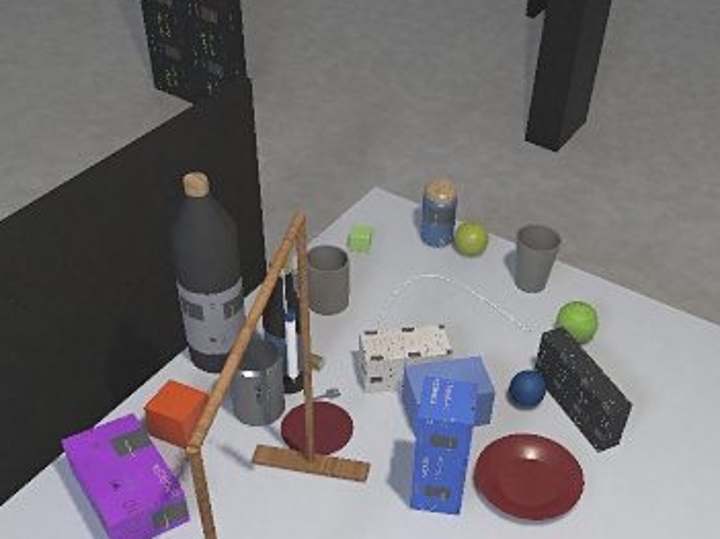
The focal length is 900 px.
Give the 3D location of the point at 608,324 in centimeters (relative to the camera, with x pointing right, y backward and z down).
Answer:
(41.8, -149.4, 9.0)

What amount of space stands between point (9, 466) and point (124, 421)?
0.516m

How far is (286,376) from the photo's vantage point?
1334 mm

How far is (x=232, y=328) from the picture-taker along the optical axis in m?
1.348

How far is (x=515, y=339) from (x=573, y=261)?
144.9 cm

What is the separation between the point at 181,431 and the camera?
4.100 ft

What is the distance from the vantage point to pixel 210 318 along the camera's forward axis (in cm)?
132.1

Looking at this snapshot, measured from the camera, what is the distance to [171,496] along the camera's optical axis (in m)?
1.134

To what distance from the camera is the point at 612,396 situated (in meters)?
1.239

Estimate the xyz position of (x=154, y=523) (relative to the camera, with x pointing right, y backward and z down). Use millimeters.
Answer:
(-258, -1145, 319)

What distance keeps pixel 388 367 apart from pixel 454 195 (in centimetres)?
39.0

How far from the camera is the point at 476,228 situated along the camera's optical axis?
1600 millimetres

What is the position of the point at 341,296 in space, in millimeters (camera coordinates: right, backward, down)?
(-29, -1483, 44)

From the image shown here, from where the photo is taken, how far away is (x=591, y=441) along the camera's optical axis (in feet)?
4.200

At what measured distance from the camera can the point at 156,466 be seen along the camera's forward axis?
1171 millimetres
